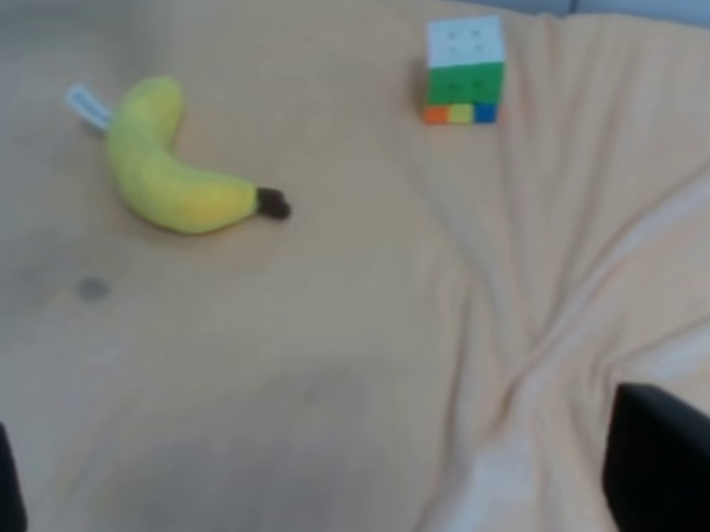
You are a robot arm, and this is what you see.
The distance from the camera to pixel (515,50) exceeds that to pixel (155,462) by 19 centimetres.
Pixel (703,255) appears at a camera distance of 46 centimetres.
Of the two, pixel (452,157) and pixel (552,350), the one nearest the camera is pixel (552,350).
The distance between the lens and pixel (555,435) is 39 centimetres.
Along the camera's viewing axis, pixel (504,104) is 56 centimetres out.
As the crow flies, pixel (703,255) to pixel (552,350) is 12 centimetres.
